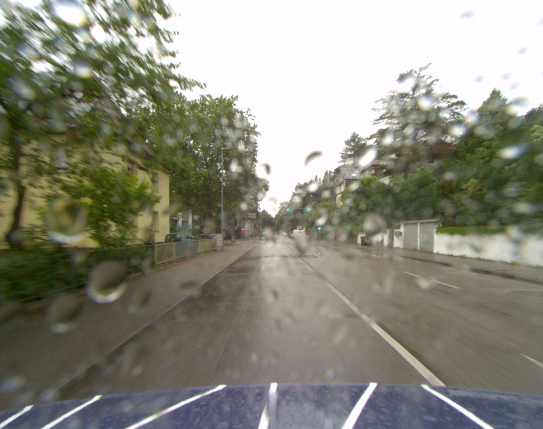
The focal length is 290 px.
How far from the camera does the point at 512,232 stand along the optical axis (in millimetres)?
13079

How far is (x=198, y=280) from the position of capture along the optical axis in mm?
10074

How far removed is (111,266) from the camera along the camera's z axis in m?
8.66

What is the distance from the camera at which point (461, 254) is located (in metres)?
16.9

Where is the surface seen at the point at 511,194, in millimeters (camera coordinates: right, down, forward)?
(11331, -934, 13829)

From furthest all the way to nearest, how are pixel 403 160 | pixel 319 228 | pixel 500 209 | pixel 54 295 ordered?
pixel 319 228 > pixel 403 160 > pixel 500 209 > pixel 54 295

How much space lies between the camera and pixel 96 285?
7.80 meters

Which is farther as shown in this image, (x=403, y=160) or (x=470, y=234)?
(x=403, y=160)

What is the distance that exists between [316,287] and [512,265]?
35.9ft

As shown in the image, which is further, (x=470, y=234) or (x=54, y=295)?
(x=470, y=234)

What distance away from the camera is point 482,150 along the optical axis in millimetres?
30161

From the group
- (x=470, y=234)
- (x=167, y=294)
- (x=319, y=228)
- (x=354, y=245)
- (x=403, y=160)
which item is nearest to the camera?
(x=167, y=294)

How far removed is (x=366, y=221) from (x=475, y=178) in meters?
19.8

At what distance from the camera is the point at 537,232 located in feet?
39.2

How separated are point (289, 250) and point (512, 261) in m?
13.1

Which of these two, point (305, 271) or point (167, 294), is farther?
point (305, 271)

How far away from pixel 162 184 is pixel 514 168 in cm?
2236

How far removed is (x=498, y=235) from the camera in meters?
14.1

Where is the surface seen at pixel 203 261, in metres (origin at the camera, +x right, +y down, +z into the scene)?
(-3.74, 2.61, 16.13)

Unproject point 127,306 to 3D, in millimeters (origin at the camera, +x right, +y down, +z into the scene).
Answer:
(-3227, 2083, 6477)

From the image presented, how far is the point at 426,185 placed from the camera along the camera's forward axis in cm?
2686

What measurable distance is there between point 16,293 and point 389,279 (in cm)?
933

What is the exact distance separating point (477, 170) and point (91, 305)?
61.7ft
